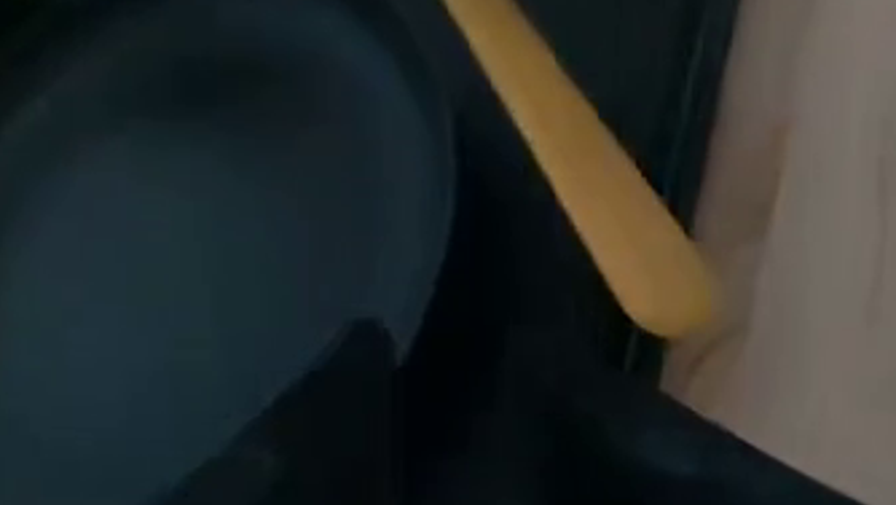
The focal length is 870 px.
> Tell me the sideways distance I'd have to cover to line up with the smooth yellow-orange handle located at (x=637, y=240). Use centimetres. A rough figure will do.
It's 4 centimetres to the right.
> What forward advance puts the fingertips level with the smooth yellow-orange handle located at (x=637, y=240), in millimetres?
68 millimetres in the pointing direction.
